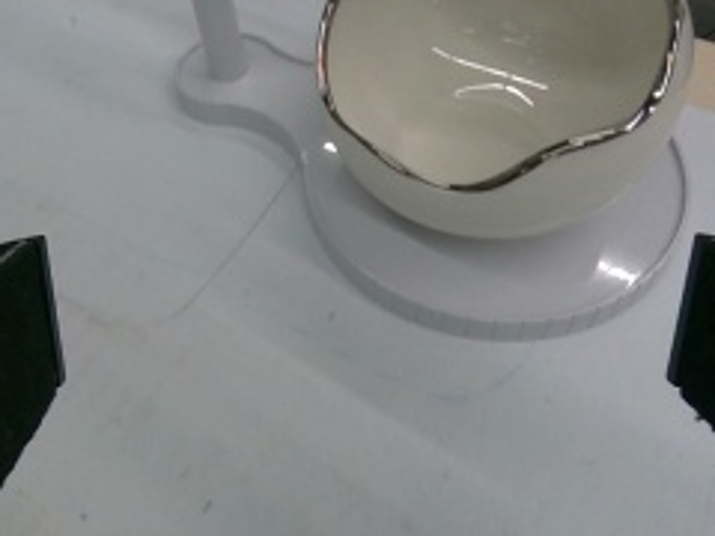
Q: Which of these is closer to the viewer: the egg-shaped bowl near (x=504, y=58) or the surface at (x=475, y=531)?
A: the surface at (x=475, y=531)
Q: In this picture, how far from the camera is the surface at (x=671, y=212) in centimetres?
A: about 28.5cm
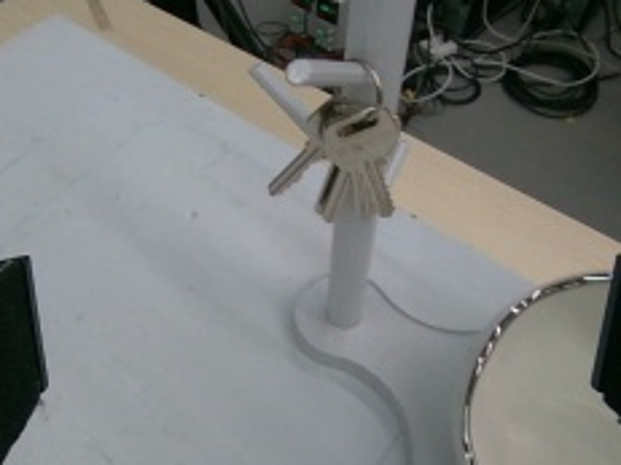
Q: Which of these is closer to the viewer: the surface at (x=197, y=331) or the white stand near (x=348, y=267)?
A: the white stand near (x=348, y=267)
Q: In this picture, how far from the camera is the surface at (x=442, y=262) in centimetres?
A: about 37.9cm
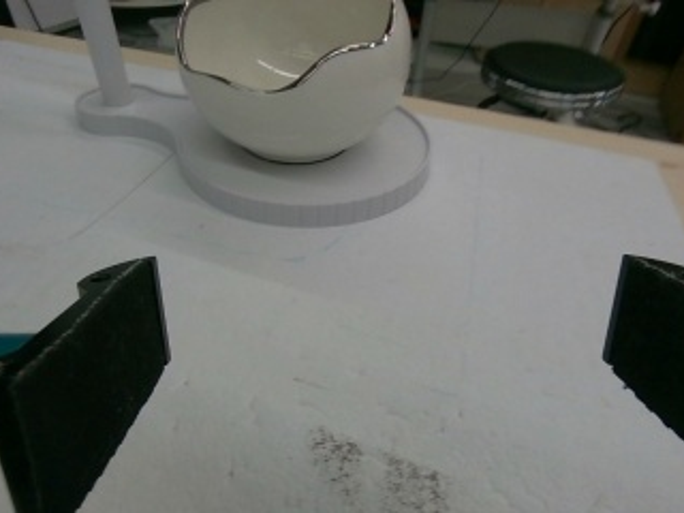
Q: Which of these is closer to the viewer: the surface at (x=353, y=161) or the bowl near (x=296, y=88)?
A: the bowl near (x=296, y=88)
Q: In this picture, how far from the camera is the surface at (x=116, y=405) in centimetres?
A: about 7.3cm
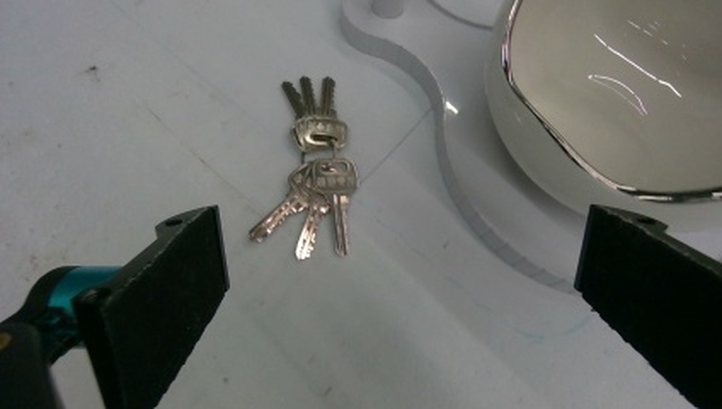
Q: Which of these is closer to the viewer: the surface at (x=479, y=26) or the surface at (x=533, y=207)?
A: the surface at (x=533, y=207)
Q: In this picture, how far from the camera is the surface at (x=692, y=282) in centimetres?
A: about 6.6cm
